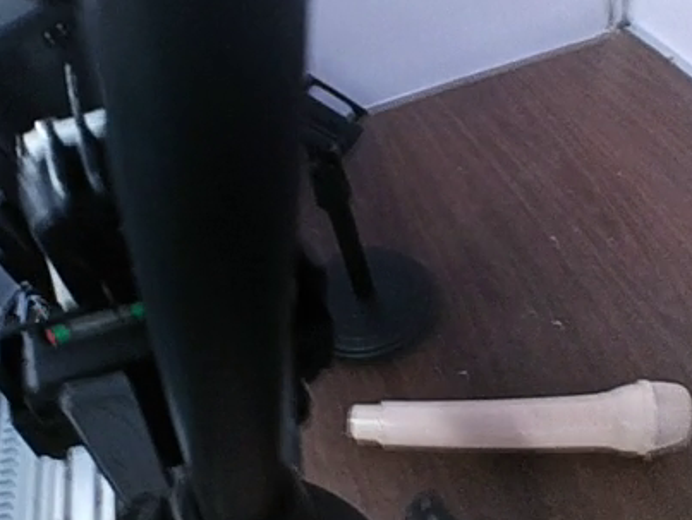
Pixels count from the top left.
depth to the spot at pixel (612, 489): 0.347 meters.
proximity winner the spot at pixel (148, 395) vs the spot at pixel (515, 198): The spot at pixel (148, 395).
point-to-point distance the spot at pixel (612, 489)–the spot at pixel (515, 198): 0.285 meters.
